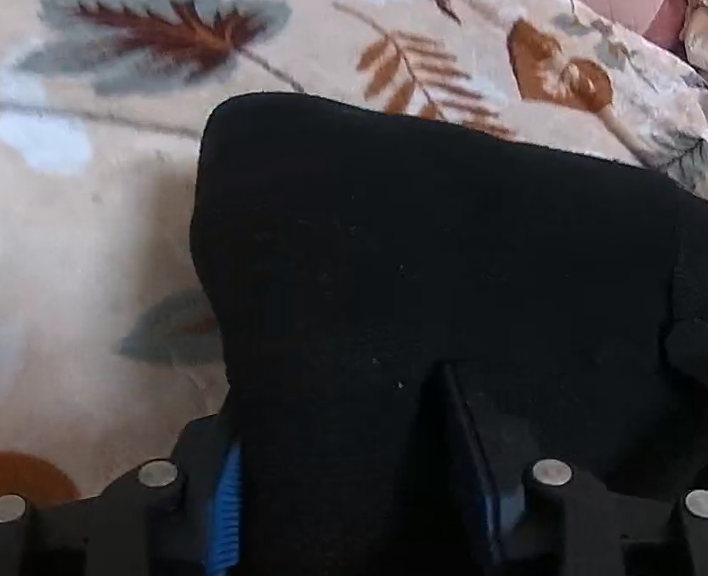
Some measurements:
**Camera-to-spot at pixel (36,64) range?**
19.7 cm.

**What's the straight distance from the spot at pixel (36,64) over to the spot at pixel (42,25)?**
3.6 cm.

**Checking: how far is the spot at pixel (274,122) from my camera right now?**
14.9 cm.

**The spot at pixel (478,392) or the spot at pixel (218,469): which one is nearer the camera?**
The spot at pixel (218,469).

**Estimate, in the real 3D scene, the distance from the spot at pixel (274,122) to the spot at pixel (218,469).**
10.3 cm.

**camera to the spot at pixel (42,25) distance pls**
21.1 cm.

